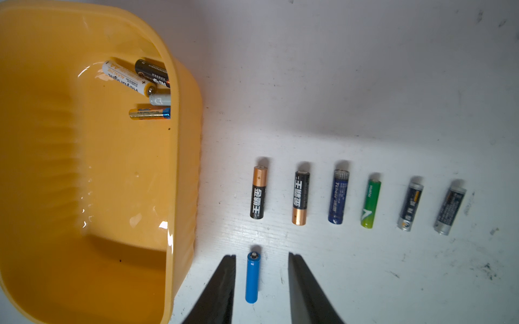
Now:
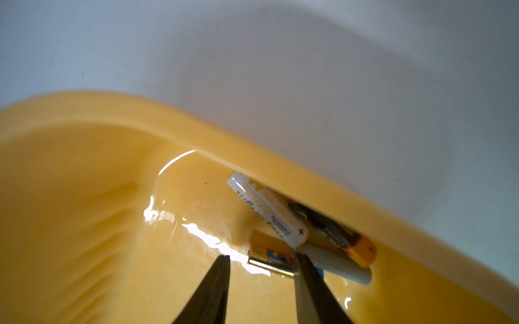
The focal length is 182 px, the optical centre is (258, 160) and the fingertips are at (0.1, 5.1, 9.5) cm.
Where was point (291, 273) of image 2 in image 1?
[154, 115]
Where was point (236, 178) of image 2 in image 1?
[105, 66]
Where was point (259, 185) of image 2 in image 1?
[116, 66]
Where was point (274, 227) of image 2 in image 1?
[130, 85]
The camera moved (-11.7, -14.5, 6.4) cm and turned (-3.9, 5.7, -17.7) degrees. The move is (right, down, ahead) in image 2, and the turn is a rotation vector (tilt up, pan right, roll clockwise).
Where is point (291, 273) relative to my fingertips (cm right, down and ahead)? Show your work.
Match in image 1: (154, 115)
Lens distortion: small
Without the rotation = (154, 115) rotated by (3.9, -5.7, 17.7) degrees = (148, 63)
Shift in y = 63 - 273 = -210 px
Pixels from centre = 63 - 160 = -97 px
Depth = (focal length * move down - pixels from centre * move ahead) / shift = (182 * (-14.5) - (-97) * 6.4) / (-210) = (-2639 - (-620.8)) / (-210) = -2018.2 / (-210) = 9.6 cm
Right of the camera ≈ 1.7 cm
Down from the camera ≈ 5.6 cm
From the fingertips = (right, down, depth) - fingertips = (1.7, 5.6, 9.6) - (0.1, 5.1, 9.5) = (1.6, 0.5, 0.1) cm
Would closing now pinch that exact spot? yes
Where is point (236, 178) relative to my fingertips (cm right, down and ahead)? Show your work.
Match in image 1: (105, 66)
Lens distortion: small
Without the rotation = (105, 66) rotated by (3.9, -5.7, 17.7) degrees = (107, -12)
Shift in y = -12 - 178 = -190 px
Pixels from centre = -12 - 160 = -172 px
Depth = (focal length * move down - pixels from centre * move ahead) / shift = (182 * (-14.5) - (-172) * 6.4) / (-190) = (-2639 - (-1100.8)) / (-190) = -1538.2 / (-190) = 8.1 cm
Right of the camera = (x - centre x) * depth / focal length = (236 - 258) * 8.1 / 182 = -1.0 cm
Down from the camera = (y - centre y) * depth / focal length = (178 - 160) * 8.1 / 182 = 0.8 cm
From the fingertips = (right, down, depth) - fingertips = (-1.0, 0.8, 8.1) - (0.1, 5.1, 9.5) = (-1.1, -4.3, -1.4) cm
Would closing now pinch that exact spot? no
